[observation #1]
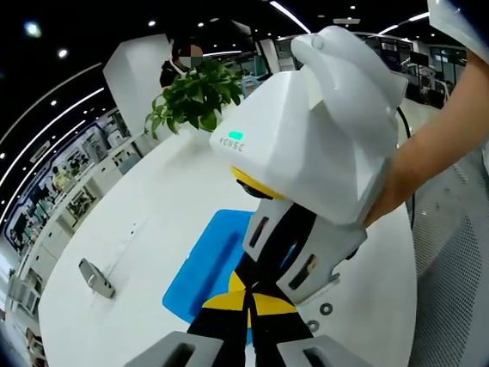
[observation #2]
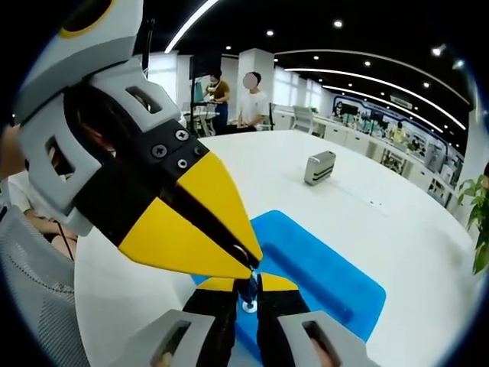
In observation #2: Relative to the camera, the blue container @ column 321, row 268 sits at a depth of 149 millimeters.
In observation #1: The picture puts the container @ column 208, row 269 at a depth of 238 millimeters.
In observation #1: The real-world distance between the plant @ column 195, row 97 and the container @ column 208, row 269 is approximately 474 millimeters.
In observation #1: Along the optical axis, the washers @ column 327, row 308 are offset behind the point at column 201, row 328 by 102 millimeters.
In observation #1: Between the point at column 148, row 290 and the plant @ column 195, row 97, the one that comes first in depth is the point at column 148, row 290.
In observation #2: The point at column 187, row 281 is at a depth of 158 millimeters.
